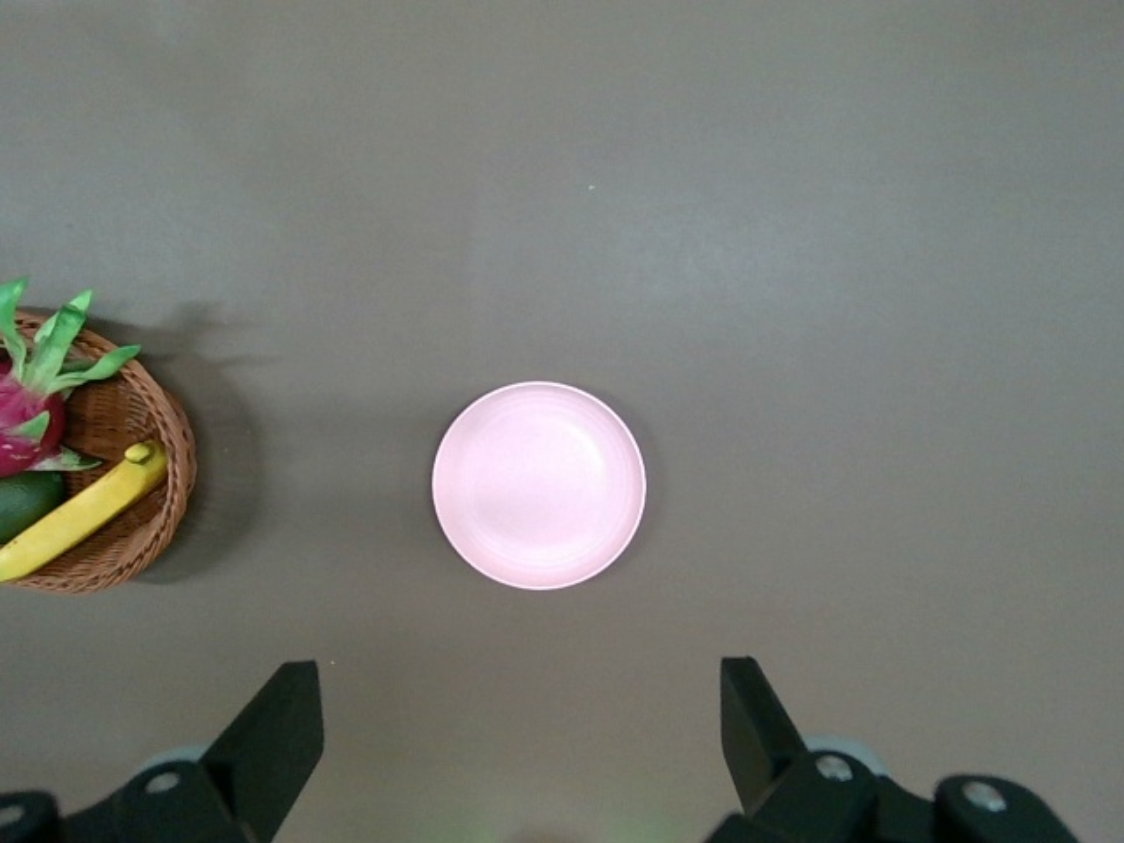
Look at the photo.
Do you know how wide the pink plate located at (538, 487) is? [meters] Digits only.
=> 0.20
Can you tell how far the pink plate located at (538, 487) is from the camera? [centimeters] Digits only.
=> 64
